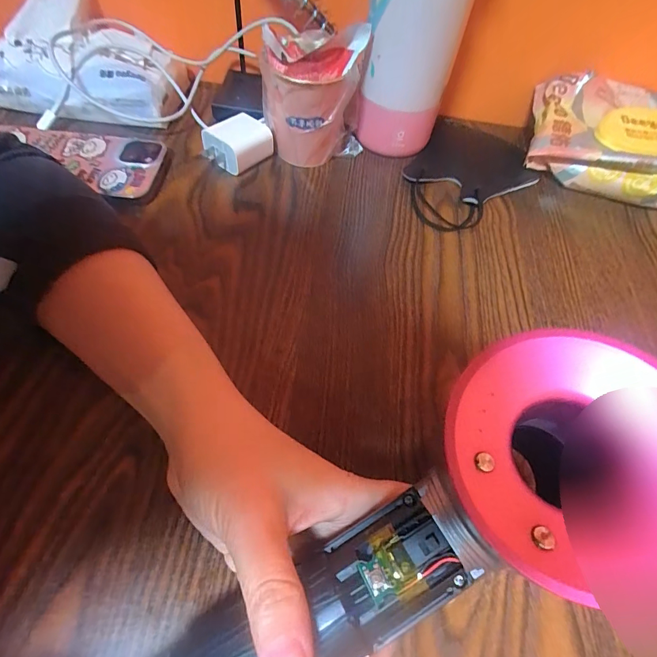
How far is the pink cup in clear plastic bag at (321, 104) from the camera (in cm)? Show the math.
Endpoints: (310, 36), (310, 167)
Actual span: about 10.4 cm
Span in pixels = 167 - 36 = 131 px
Focal length: about 380 px
Distance from the camera = focal length * actual span / span in pixels = 380 * 10.4 / 131 = 30.2 cm
